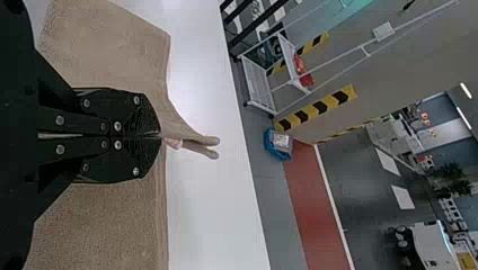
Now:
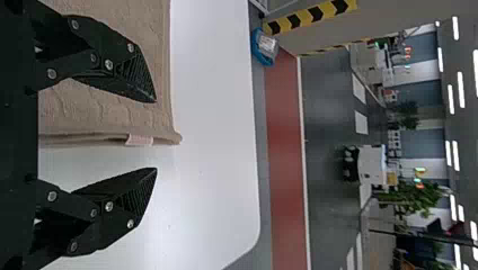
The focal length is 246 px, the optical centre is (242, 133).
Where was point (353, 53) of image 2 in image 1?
[370, 129]
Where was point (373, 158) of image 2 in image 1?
[432, 238]
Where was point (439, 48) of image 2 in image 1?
[457, 108]
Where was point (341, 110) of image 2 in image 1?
[374, 188]
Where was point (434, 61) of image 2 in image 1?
[458, 120]
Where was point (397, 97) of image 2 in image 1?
[433, 161]
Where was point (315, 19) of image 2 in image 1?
[321, 111]
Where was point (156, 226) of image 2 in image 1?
out of view
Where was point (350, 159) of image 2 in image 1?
[404, 243]
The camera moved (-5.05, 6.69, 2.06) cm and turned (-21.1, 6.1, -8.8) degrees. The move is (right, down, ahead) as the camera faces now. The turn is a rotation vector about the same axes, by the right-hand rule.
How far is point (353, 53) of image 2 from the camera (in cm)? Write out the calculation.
Same point in image 1: (370, 129)
Lens distortion: small
With the camera's turn undone = (370, 129) rotated by (21.1, -6.1, 8.8) degrees = (351, 55)
Shift in x = 351 − 353 = -2 px, too small to triangulate
Depth by eye ≈ 611.2 cm
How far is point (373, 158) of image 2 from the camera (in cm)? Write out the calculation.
Same point in image 1: (432, 238)
Lens distortion: small
With the camera's turn undone = (432, 238) rotated by (21.1, -6.1, 8.8) degrees = (370, 160)
Shift in x = 370 − 373 = -3 px, too small to triangulate
Depth by eye ≈ 454.1 cm
